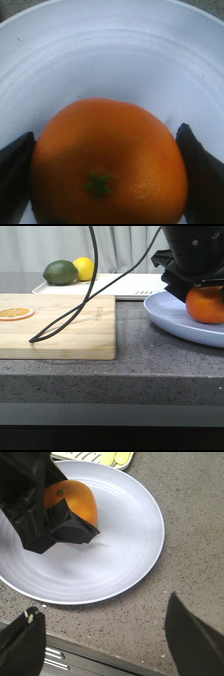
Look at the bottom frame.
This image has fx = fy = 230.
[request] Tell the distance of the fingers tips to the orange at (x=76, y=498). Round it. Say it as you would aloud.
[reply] Eighteen centimetres.
